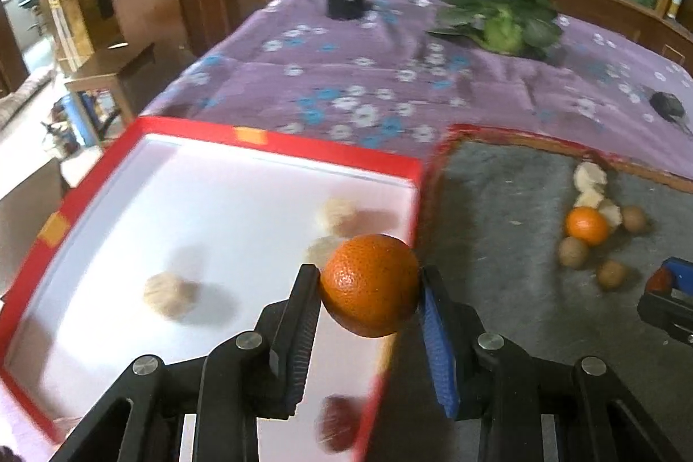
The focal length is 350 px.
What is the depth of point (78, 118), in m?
1.21
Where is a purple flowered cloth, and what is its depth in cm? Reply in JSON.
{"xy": [382, 84], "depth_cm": 35.6}
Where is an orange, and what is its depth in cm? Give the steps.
Location: (370, 279)
Opposite edges: (370, 234), (370, 337)
Span in pixels = 337 - 234 = 103 px
True span ≈ 3.2 cm
Distance from the camera = focal length * true span / span in pixels = 350 * 3.2 / 103 = 10.9 cm
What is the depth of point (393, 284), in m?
0.10
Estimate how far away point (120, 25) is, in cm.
120.3
